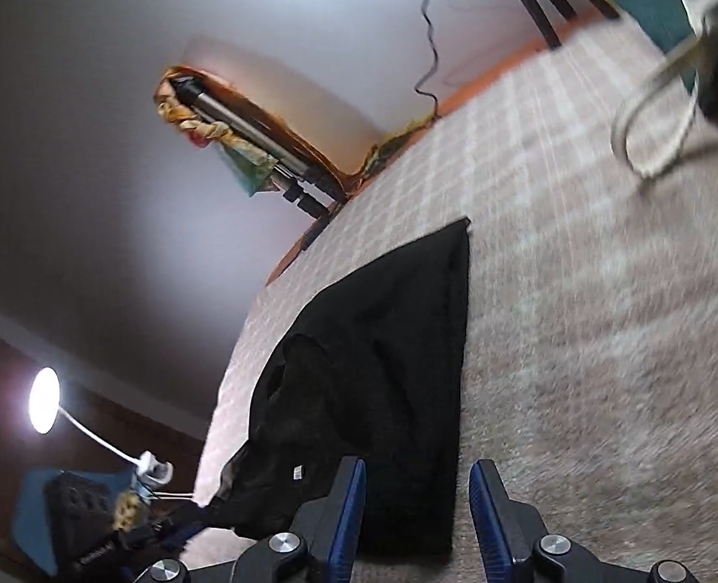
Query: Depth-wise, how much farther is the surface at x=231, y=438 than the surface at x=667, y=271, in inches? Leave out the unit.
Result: 12.7
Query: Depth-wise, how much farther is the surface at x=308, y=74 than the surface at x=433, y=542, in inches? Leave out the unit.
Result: 13.6
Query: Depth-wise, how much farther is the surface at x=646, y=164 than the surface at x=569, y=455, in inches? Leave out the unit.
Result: 1.1
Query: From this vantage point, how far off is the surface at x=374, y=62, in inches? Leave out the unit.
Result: 17.9
